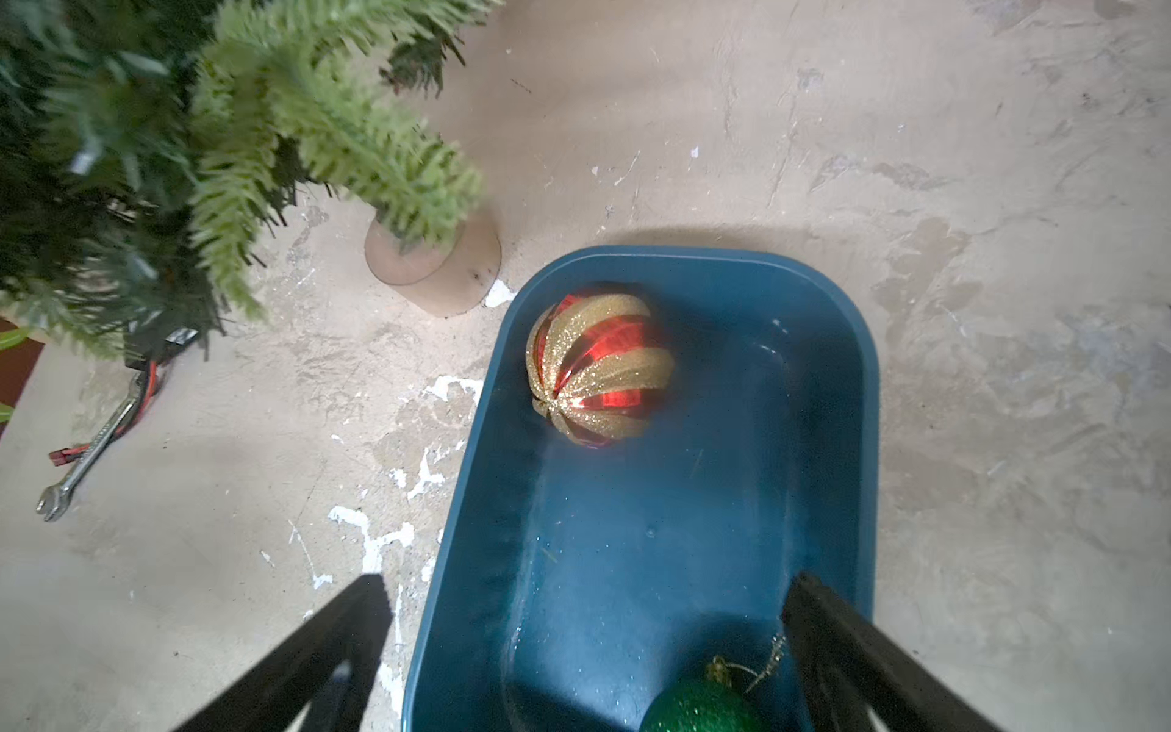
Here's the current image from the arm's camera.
Q: Confirm or deny: the red-and-gold striped ornament is wider than 10 cm. True or false?
A: False
Q: What's the camera's distance to the red-and-gold striped ornament? Report lengths in cm. Just the number.
A: 18.1
